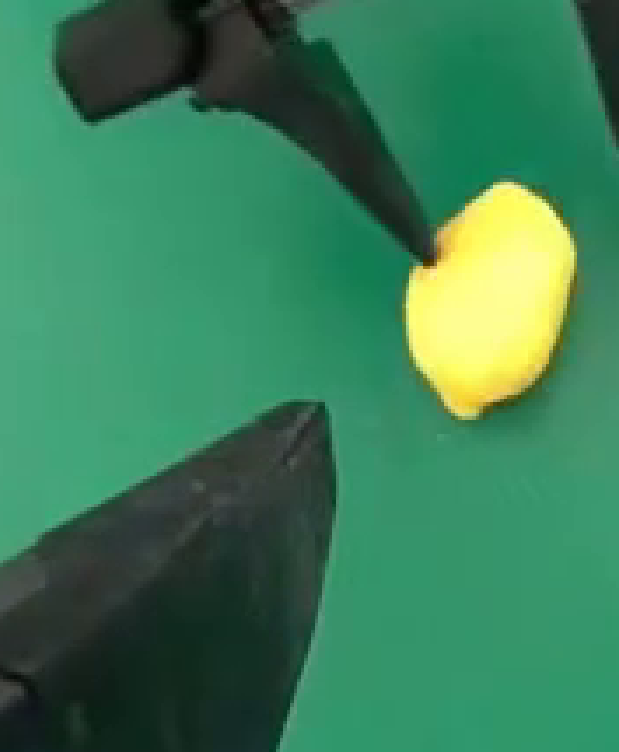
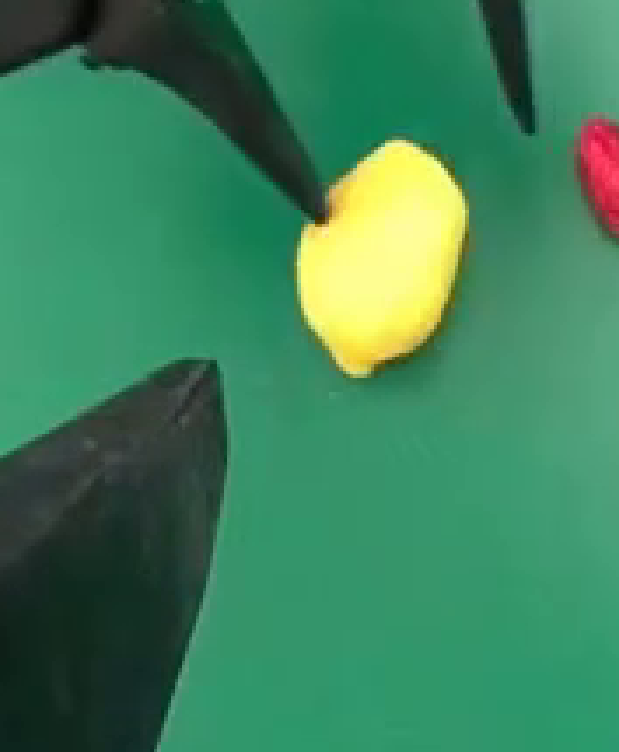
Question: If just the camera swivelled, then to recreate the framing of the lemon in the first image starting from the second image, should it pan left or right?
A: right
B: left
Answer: B

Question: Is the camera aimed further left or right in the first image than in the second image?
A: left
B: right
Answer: A

